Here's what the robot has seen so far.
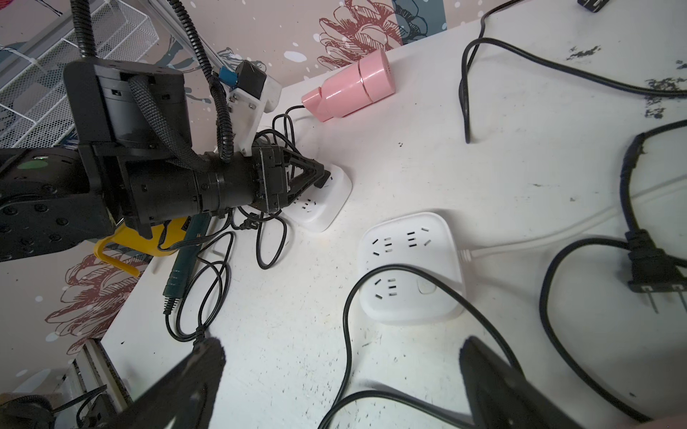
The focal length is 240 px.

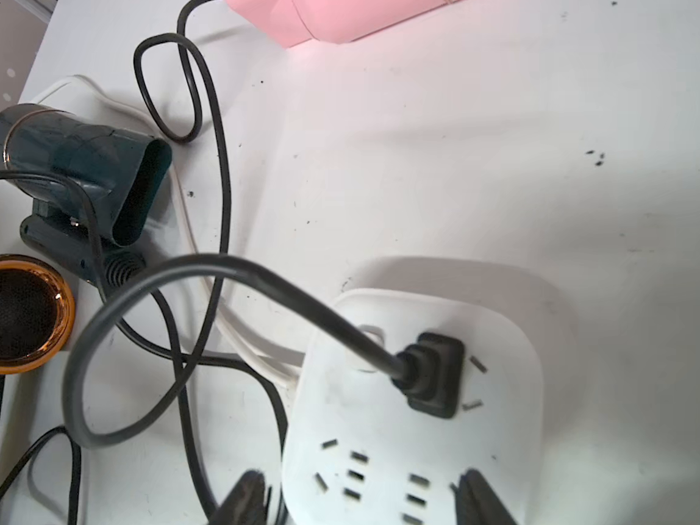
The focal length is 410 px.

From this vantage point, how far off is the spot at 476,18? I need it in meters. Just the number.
0.224
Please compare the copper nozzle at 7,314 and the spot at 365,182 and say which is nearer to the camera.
spot at 365,182
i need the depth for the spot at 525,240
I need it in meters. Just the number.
0.182
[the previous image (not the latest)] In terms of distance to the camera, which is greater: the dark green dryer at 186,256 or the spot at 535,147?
dark green dryer at 186,256
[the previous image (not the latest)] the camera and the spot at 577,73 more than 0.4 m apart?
No
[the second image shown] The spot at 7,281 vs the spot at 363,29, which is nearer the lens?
spot at 363,29
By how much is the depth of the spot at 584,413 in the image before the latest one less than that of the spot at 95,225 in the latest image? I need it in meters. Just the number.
0.110
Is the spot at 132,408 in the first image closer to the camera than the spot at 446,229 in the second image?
Yes
